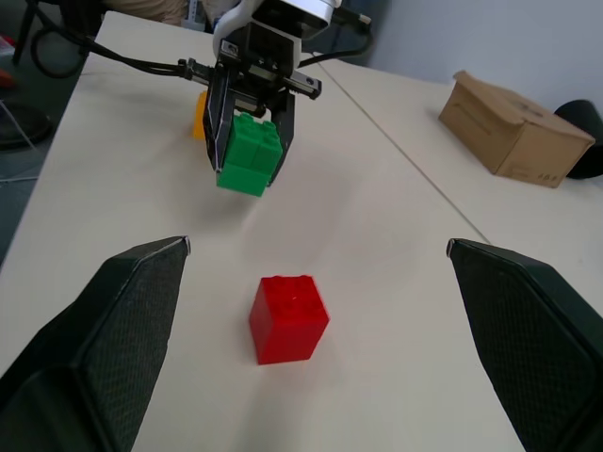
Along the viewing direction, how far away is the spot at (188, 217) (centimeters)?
26.6 centimeters.

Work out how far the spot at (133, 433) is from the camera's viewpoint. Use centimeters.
6.6 centimeters.

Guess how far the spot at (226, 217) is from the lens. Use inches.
10.9 inches.

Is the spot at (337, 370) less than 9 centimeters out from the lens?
Nope.

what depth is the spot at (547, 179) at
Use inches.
21.6 inches.

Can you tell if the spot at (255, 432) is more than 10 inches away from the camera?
Nope.

